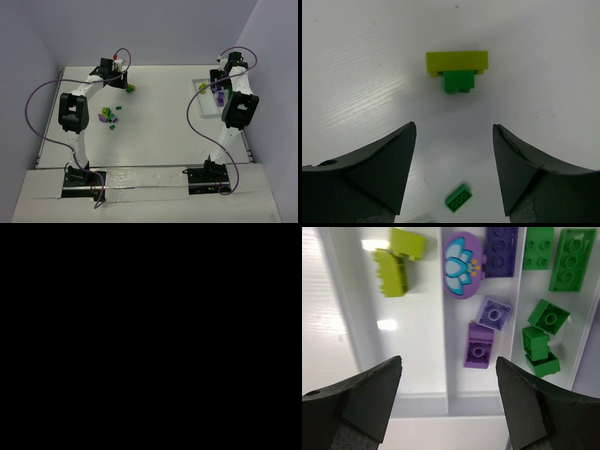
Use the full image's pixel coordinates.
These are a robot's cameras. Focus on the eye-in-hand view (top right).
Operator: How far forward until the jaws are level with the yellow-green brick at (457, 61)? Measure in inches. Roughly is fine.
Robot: 3 in from the fingertips.
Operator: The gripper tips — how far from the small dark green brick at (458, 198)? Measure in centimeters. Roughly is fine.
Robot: It measures 13 cm.
